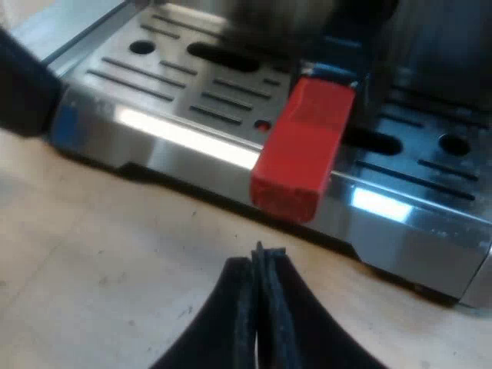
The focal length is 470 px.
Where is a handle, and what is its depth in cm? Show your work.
Location: (300, 154)
Endpoints: (269, 131), (333, 160)
Size in pixels = sqrt((333 - 269)^2 + (160 - 131)^2) = 70 px
Actual size: about 2.1 cm
Distance = focal length * actual size / size in pixels = 470 * 2.1 / 70 = 14.1 cm
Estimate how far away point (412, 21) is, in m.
0.30
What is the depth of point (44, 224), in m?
0.30
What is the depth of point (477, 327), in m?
0.26
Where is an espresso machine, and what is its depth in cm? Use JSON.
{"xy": [430, 54], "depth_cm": 31.2}
